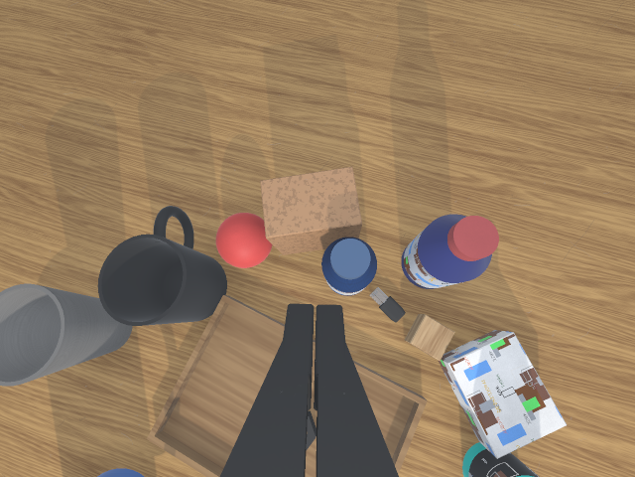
how far between the mug @ <157, 277> and the cube @ <430, 336>
No need to be exact.
11 in
In this picture, how far from the camera is the ball @ <243, 240>? No need to be exact.
12 in
Is the gap between the camera and the plug @ <388, 305> smaller than 20 in?
yes
What distance separates the box @ <311, 210> from the tray @ <235, 384>? No need to be exact.
8 in
